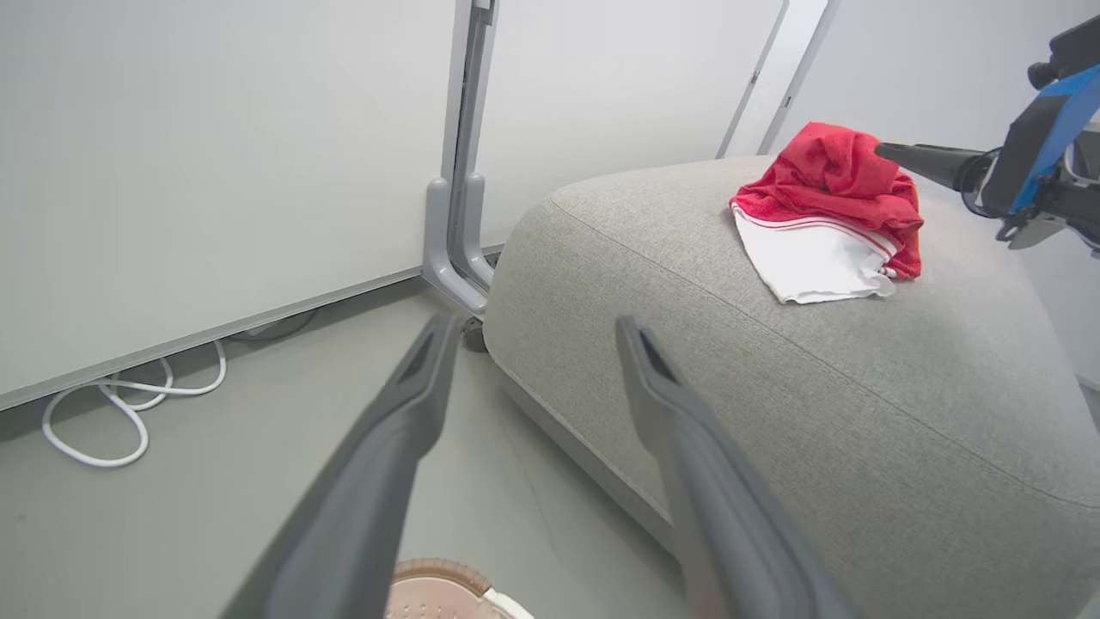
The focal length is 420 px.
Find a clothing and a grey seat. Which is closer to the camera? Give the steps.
Clothing: at (827, 217), depth ~ 39.5 cm
Grey seat: at (899, 405), depth ~ 28.0 cm
Depths: 28.0 < 39.5
Closer: grey seat
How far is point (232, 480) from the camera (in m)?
0.465
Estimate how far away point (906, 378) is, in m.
0.290
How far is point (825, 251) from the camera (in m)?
0.372
